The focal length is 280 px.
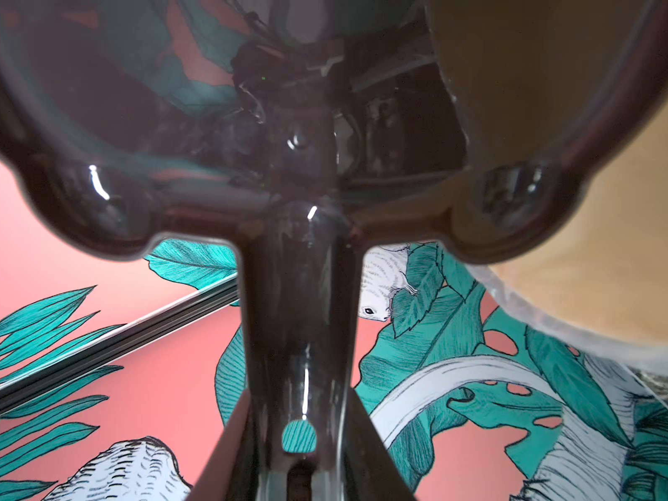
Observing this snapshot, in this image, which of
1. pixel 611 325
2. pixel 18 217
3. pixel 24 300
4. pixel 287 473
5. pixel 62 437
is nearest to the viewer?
pixel 287 473

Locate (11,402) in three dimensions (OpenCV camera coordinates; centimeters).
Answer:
(-59.5, 26.4, 45.4)

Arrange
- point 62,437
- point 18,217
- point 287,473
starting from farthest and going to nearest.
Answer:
point 62,437 → point 18,217 → point 287,473

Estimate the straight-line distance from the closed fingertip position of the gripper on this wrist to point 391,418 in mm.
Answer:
394

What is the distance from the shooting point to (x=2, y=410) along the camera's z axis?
1.478ft

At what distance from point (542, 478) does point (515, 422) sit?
2.21 inches

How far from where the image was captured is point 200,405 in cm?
45.2

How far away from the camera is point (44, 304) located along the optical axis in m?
0.40

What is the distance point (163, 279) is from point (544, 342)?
63.9 cm

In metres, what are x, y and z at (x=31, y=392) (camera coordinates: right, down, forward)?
(-0.563, 0.249, 0.464)

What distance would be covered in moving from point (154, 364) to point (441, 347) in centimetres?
50.9

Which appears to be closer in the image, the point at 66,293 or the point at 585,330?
the point at 585,330

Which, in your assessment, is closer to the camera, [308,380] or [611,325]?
[308,380]

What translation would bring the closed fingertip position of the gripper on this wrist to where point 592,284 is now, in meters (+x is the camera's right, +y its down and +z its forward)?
(0.099, -0.038, 0.013)

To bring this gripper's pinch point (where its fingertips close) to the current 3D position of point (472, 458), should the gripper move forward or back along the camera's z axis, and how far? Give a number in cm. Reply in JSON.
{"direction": "forward", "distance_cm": 30.9}

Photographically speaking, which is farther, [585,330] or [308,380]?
[585,330]

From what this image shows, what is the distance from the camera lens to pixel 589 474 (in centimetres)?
39.3

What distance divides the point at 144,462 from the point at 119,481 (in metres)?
0.04

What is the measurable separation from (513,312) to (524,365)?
1.412ft

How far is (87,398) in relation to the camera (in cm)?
46.4

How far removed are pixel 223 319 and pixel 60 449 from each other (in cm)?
31.8

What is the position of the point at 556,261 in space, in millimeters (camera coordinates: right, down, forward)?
(81, 4, 116)

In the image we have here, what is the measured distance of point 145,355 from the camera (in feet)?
1.66

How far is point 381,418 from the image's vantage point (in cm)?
43.2

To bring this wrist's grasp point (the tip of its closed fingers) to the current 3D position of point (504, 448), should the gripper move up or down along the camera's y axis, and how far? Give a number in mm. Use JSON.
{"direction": "down", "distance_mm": 196}

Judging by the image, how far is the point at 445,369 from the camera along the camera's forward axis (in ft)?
1.52

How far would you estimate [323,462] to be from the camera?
0.07 meters
